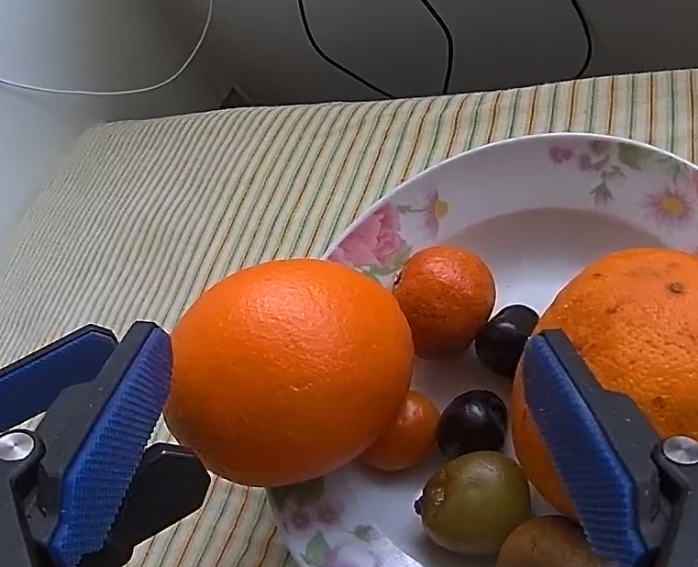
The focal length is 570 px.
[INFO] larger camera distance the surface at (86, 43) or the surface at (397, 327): surface at (86, 43)
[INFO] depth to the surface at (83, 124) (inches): 19.8
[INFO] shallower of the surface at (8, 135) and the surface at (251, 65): surface at (8, 135)
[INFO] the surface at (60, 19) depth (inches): 17.9
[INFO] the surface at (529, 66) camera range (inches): 17.0
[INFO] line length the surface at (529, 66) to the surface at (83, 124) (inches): 16.8
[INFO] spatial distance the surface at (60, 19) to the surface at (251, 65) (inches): 8.3
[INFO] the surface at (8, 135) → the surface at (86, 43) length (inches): 4.9
